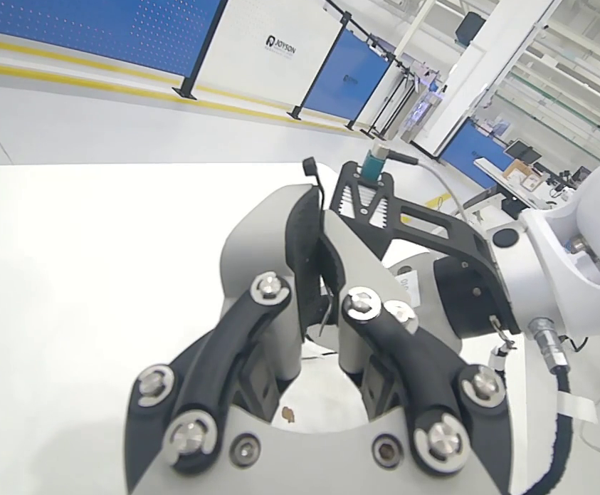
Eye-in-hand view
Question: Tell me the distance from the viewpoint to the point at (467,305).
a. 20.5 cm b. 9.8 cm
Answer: a

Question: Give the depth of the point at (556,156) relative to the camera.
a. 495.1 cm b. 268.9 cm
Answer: a

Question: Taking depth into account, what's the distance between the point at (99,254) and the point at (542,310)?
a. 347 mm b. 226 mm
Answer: a

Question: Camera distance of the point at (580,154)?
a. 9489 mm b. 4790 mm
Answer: b

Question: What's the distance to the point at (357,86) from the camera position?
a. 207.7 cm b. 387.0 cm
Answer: b

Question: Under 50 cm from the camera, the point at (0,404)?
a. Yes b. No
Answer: a

